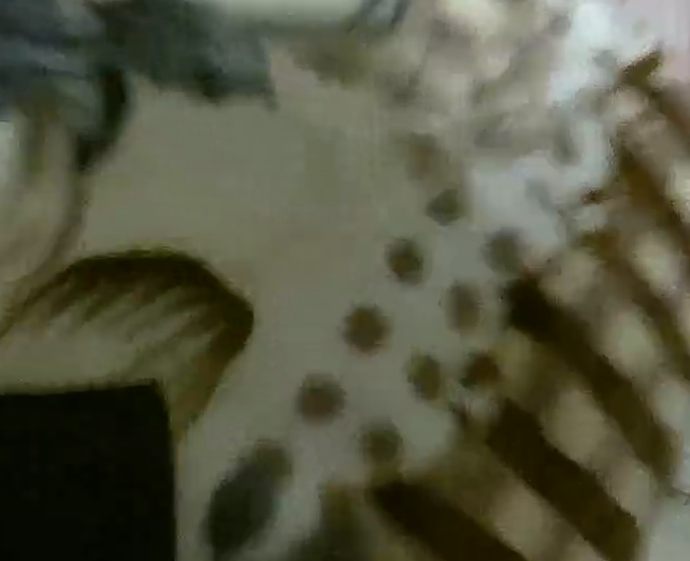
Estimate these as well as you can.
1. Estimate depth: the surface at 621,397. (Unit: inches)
About 6.9 in from the camera.
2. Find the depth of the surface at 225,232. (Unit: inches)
Close to 6.5 in.
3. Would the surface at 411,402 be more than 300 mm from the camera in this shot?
No
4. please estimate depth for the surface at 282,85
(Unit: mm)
It's 175 mm away.
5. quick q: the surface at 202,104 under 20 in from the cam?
Yes
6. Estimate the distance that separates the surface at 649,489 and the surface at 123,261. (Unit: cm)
Close to 16.3 cm.
